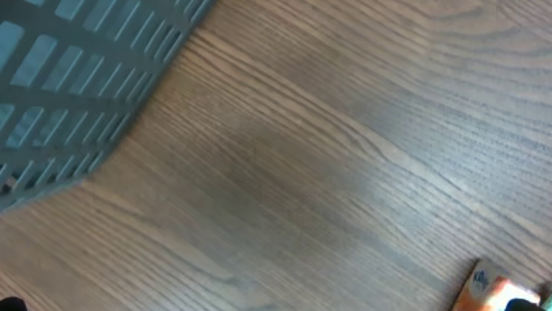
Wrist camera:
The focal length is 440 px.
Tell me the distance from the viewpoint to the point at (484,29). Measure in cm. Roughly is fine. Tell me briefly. Its depth is about 34 cm.
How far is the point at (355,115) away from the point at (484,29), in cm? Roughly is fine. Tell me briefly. 12 cm or so.
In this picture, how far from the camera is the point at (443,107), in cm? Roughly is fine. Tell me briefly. Maybe 35 cm.
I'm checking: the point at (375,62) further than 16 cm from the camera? yes
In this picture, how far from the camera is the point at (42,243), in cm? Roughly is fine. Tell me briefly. Depth: 39 cm.
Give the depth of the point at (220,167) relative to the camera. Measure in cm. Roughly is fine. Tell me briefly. 37 cm.
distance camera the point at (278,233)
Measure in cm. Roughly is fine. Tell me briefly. About 37 cm from the camera.
